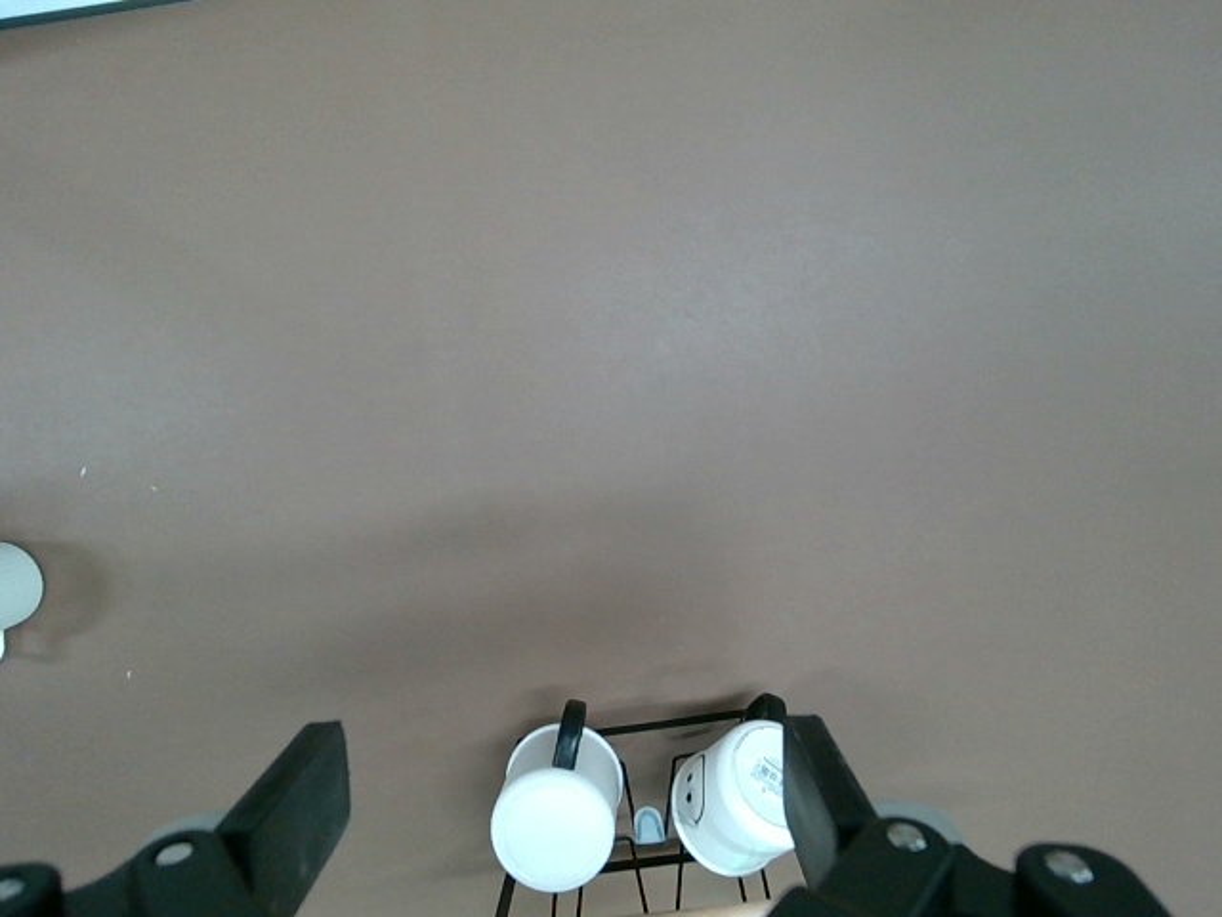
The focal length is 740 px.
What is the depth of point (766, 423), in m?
0.623
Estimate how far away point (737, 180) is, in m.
0.603
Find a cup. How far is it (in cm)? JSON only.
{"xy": [554, 816], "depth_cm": 50.6}
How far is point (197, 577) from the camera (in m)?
0.646
